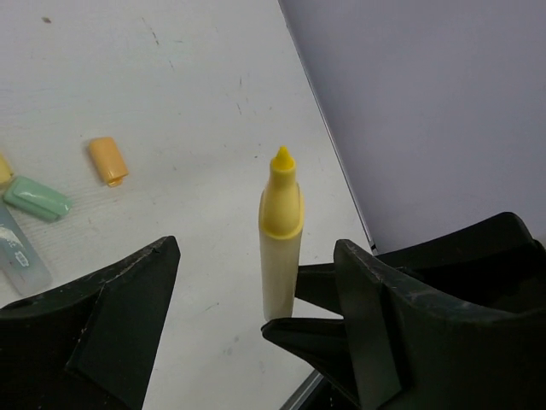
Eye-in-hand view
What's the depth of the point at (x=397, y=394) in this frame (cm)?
7.8 cm.
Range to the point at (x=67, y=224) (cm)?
29.2 cm.
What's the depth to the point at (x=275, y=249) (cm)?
11.3 cm.
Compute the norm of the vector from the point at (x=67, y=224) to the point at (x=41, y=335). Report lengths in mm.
263 mm.
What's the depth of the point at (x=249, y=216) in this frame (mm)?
434 mm.
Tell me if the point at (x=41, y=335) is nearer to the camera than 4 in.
Yes.
